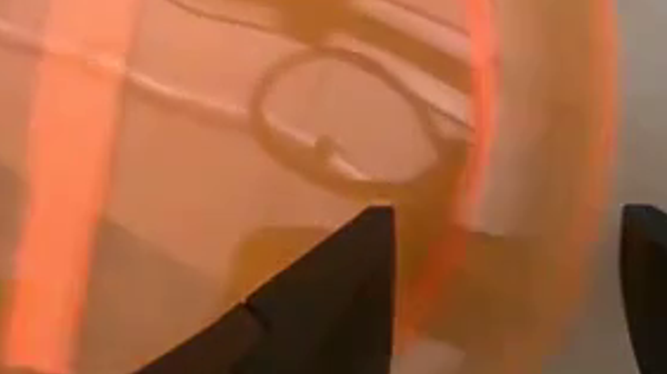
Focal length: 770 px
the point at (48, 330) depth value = 13 centimetres.
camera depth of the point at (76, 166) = 13 centimetres.
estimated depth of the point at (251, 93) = 12 centimetres.
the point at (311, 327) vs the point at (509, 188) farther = The point at (509, 188).
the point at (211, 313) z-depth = 12 centimetres.
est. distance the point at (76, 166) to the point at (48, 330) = 3 centimetres.
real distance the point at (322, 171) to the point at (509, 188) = 3 centimetres.
